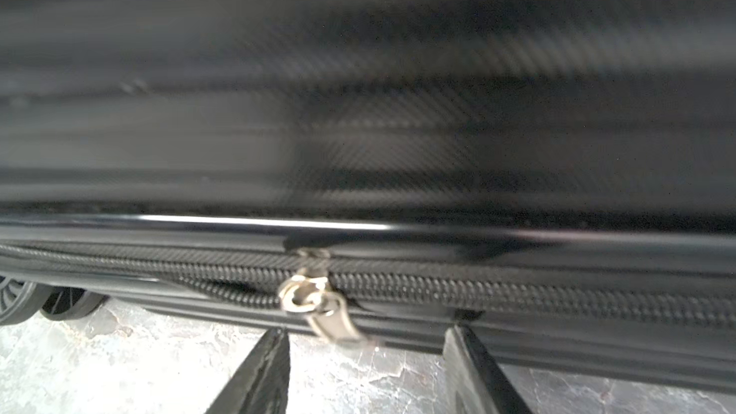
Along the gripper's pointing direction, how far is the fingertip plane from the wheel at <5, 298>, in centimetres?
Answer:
6
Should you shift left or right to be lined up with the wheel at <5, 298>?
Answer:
left
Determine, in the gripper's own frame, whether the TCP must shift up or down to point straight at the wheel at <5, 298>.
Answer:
down
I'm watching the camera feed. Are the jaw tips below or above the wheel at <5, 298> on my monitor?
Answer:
below
